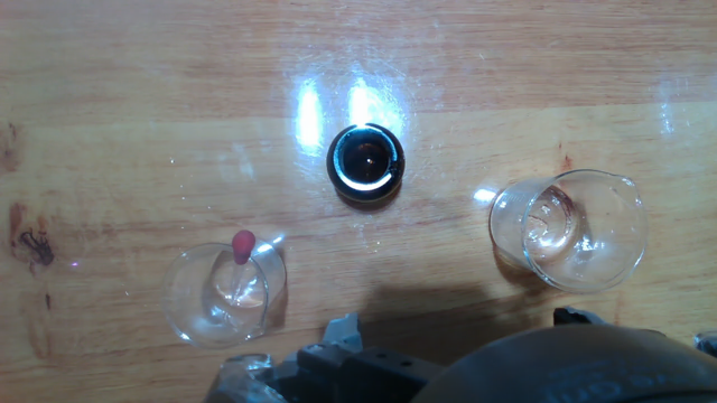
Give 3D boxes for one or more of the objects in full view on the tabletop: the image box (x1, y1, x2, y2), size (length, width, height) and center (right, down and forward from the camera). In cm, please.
1. clear glass beaker: [490, 170, 648, 293], [12.9, 9.1, 9.7], [17.0, 2.4, 37.5] cm

